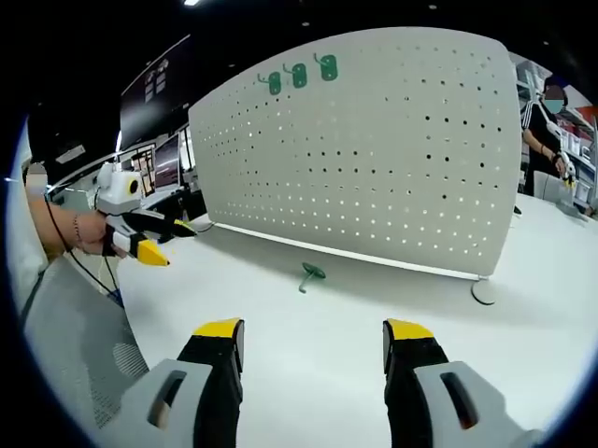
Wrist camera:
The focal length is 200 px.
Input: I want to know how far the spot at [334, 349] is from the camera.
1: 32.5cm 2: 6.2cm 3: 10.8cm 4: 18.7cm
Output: 4
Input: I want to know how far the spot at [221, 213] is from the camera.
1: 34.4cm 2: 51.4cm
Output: 2
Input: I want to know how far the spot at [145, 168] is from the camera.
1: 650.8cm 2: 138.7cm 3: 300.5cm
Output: 3
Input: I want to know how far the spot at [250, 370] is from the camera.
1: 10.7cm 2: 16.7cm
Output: 2
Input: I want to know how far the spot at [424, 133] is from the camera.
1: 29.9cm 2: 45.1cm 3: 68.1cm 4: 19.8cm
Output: 4
